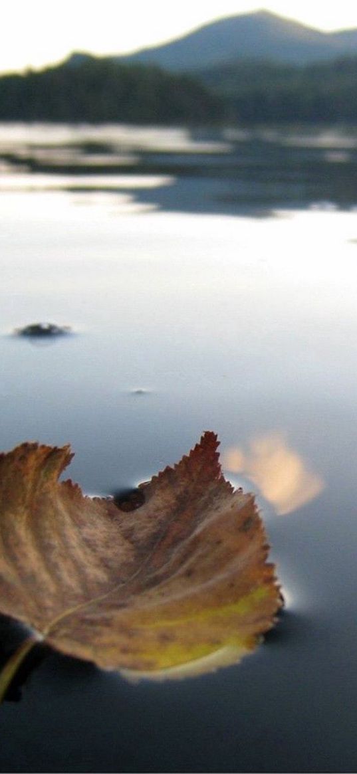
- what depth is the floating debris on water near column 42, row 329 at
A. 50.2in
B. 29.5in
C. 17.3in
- A. 50.2in
